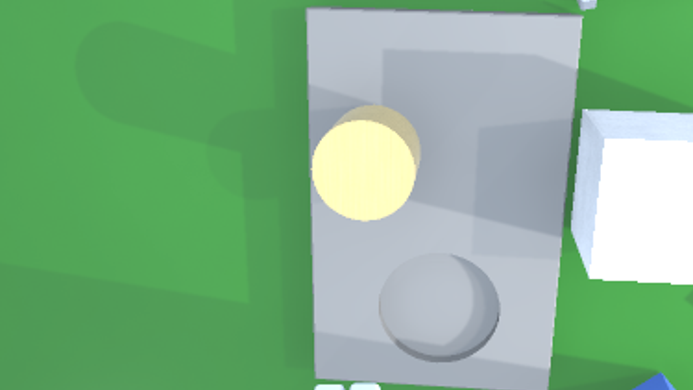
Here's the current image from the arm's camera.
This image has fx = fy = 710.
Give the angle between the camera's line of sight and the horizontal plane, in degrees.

70

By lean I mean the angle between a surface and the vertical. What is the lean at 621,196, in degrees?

90

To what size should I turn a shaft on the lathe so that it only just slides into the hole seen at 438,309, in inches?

1.5

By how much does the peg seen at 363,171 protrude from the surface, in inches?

0.9

